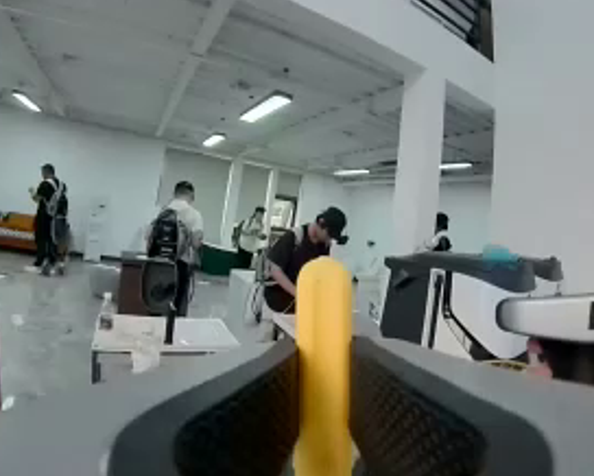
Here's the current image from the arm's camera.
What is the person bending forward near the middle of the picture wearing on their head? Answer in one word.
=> Cap
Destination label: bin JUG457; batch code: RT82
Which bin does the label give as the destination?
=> The label gives bin JUG457 as the destination.
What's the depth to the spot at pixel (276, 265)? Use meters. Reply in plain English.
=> 2.30 meters or so.
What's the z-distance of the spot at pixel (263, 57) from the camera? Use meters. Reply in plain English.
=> Looks like 2.76 meters.
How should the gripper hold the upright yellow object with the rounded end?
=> Close the jaws evenly on its sides and keep it upright, using just enough force to stop it slipping.
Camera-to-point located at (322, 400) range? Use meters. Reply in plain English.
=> 0.12 meters or so.
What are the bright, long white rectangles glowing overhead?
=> They are ceiling lights.
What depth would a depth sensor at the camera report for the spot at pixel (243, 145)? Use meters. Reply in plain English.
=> Its depth is about 5.45 meters.
